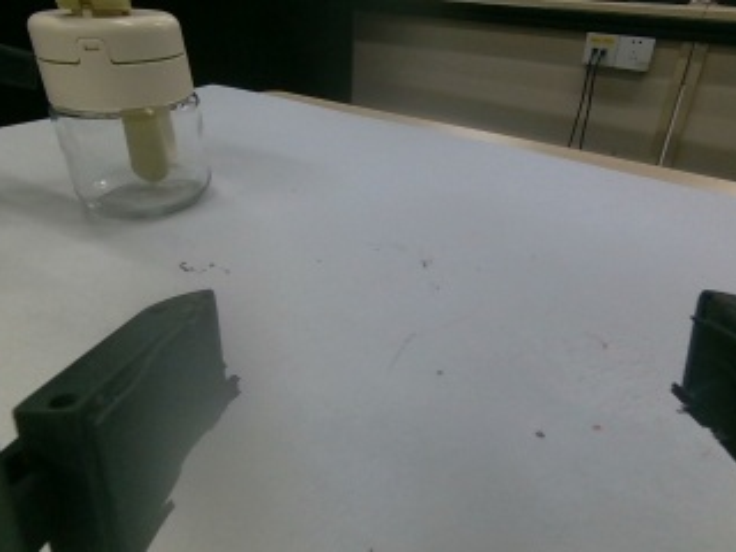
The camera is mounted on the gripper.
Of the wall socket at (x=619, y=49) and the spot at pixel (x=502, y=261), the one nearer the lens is the spot at pixel (x=502, y=261).
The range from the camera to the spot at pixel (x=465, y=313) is 23.8cm.
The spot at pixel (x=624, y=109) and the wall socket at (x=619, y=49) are 15.6cm apart.
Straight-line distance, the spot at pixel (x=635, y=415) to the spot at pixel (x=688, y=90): 137.4cm.
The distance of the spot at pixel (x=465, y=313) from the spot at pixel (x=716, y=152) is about 137.6cm.
